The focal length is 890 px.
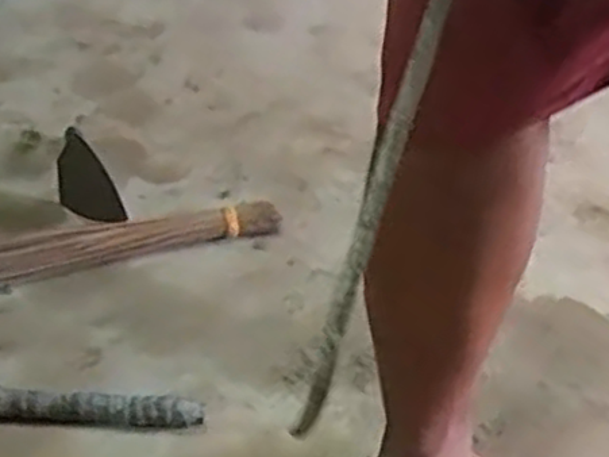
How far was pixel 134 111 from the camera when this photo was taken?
1.537 m

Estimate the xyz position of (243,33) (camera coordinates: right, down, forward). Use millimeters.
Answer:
(-132, -414, 1906)

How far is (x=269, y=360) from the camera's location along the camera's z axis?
3.244 feet

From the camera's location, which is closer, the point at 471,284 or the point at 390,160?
the point at 390,160

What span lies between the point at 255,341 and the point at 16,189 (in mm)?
508

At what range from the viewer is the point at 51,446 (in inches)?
33.62

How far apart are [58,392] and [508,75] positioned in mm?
589

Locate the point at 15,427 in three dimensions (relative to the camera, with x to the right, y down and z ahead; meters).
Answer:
(-0.297, 0.204, 0.877)

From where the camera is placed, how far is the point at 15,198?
126.8 cm

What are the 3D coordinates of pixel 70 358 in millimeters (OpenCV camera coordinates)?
(-268, 149, 988)

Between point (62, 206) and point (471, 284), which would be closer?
point (471, 284)

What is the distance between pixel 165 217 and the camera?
120.5cm

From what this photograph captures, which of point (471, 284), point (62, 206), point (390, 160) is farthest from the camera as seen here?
point (62, 206)

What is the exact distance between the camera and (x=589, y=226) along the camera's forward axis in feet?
4.038

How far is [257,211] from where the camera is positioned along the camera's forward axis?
3.863 ft

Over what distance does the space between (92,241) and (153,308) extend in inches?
5.93

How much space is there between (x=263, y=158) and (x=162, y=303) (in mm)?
401

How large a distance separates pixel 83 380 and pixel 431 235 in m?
0.524

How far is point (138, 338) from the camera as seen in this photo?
1020mm

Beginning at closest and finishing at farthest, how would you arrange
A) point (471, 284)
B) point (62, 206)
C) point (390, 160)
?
point (390, 160) < point (471, 284) < point (62, 206)

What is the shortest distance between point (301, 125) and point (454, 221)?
3.045 ft

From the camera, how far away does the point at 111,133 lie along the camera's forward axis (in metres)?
1.427
